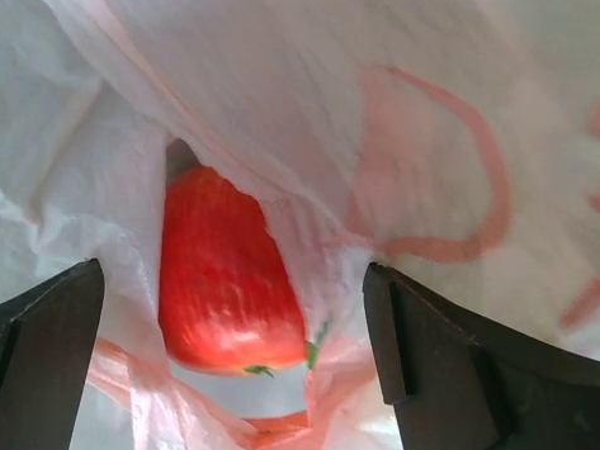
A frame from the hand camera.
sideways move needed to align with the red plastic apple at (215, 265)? Left: 0.6 cm
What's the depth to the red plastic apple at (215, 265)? 14.9 cm
